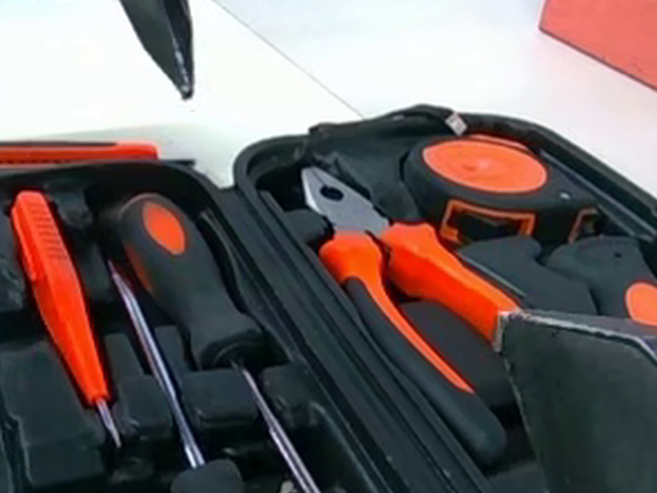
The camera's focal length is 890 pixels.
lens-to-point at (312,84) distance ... 51 cm
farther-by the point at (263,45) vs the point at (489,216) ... 21 cm
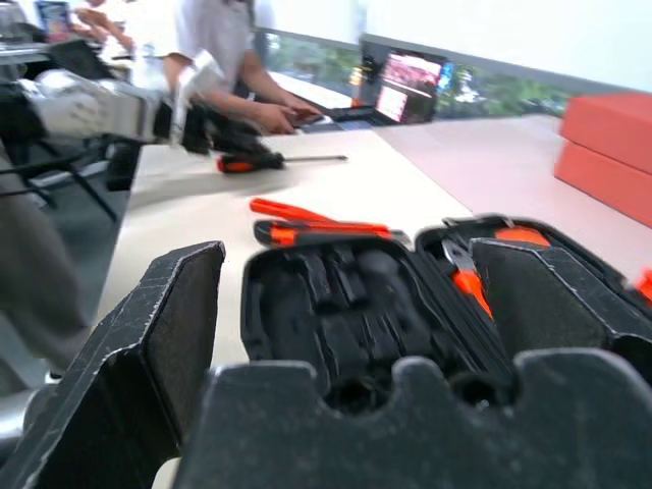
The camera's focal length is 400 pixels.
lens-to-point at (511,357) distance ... 9 cm
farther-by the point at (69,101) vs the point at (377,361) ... 15 cm
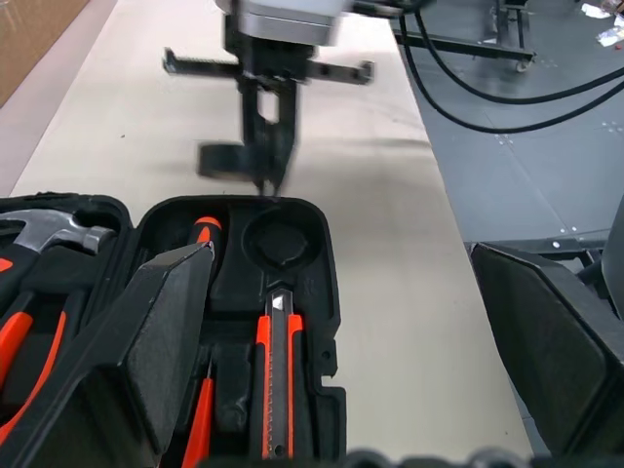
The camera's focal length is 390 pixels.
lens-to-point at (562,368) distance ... 7 cm
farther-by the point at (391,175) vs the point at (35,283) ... 10 cm
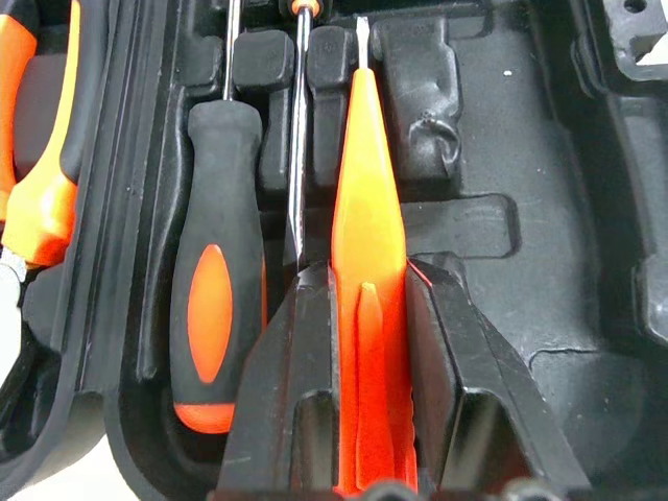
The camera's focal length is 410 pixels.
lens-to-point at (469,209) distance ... 11 cm
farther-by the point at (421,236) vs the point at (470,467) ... 5 cm
